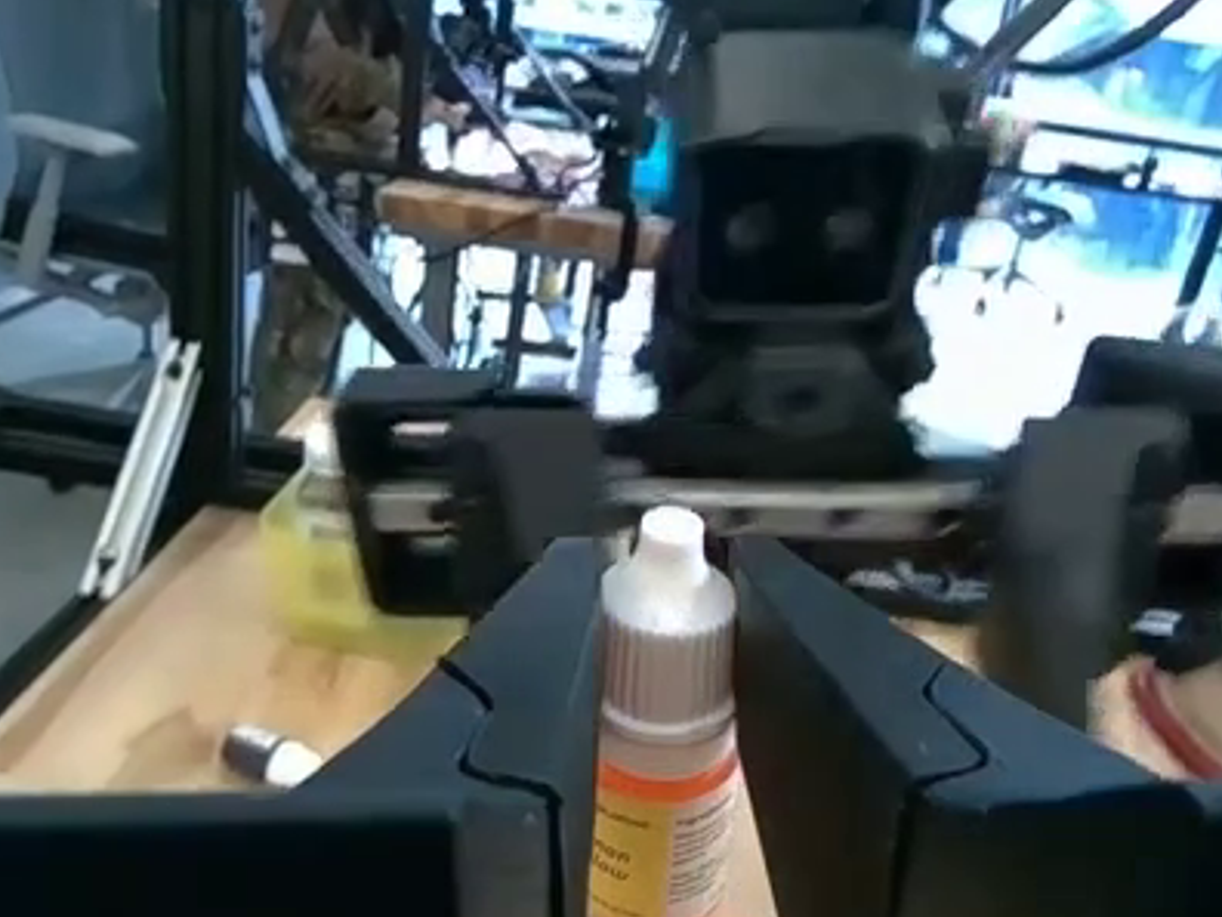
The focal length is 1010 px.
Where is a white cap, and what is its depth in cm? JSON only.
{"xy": [665, 594], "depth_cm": 9.6}
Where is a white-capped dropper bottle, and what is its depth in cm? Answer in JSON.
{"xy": [665, 822], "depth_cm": 10.3}
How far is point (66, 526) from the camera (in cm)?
212.8
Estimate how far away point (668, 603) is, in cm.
9.5
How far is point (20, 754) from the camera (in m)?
0.422
